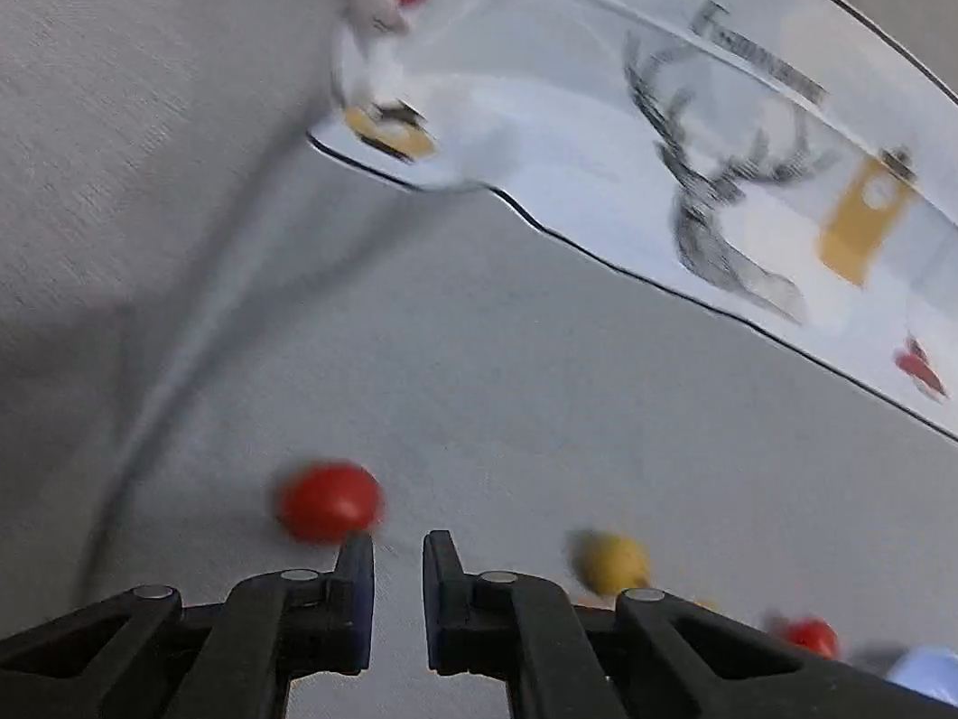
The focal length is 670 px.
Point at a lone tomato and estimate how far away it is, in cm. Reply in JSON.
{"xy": [330, 502], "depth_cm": 22.0}
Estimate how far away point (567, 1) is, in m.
0.388
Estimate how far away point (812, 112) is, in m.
0.409
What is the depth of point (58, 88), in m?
0.115
